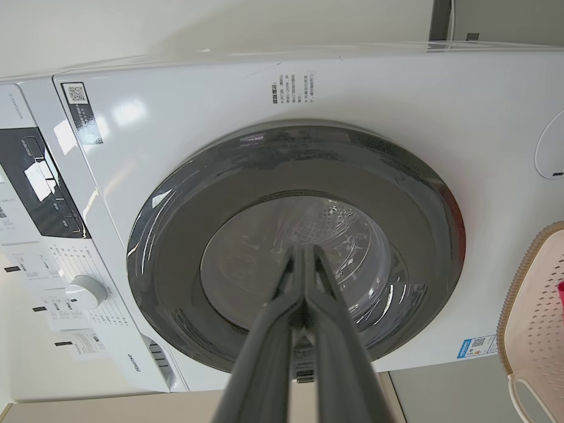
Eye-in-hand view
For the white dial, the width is 0.054 m.
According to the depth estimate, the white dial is 0.478 m from the camera.
